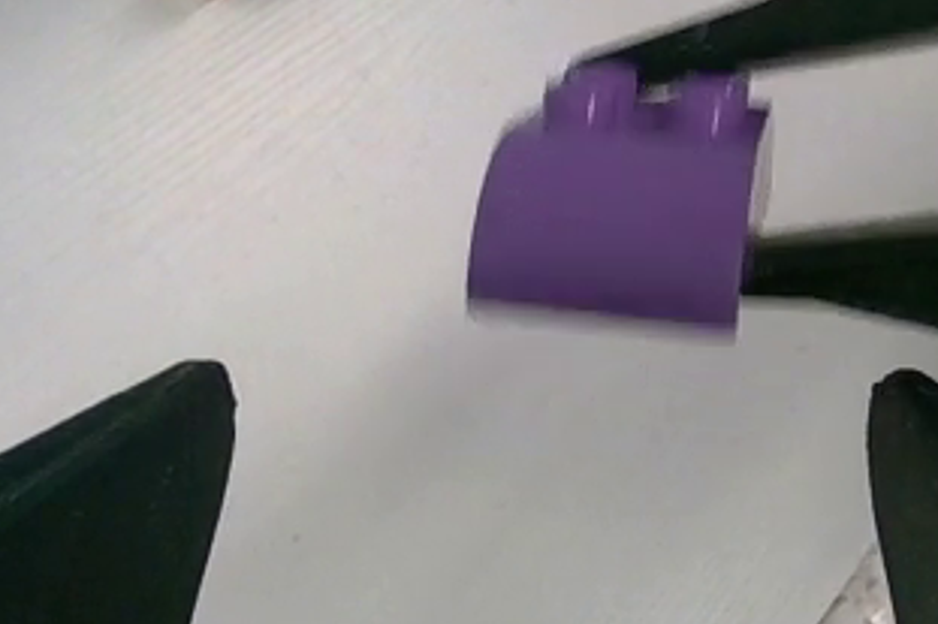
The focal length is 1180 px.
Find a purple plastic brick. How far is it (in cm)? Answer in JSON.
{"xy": [613, 209], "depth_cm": 13.3}
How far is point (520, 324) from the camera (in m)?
0.445
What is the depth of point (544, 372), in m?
0.449
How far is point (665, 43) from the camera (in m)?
0.162
